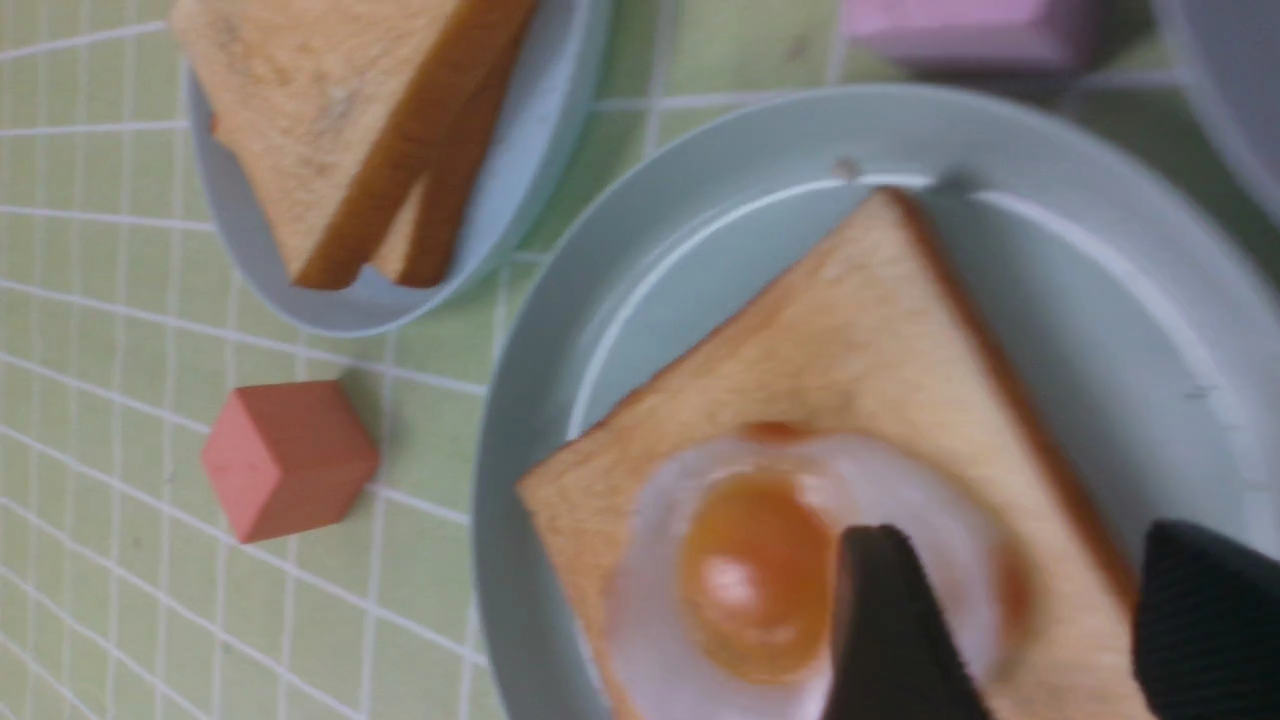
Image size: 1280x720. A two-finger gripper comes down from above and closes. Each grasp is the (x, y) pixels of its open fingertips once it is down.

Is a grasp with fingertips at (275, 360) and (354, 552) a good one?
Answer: Yes

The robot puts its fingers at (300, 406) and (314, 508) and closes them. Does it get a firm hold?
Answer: No

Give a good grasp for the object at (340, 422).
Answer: [[287, 544], [343, 369]]

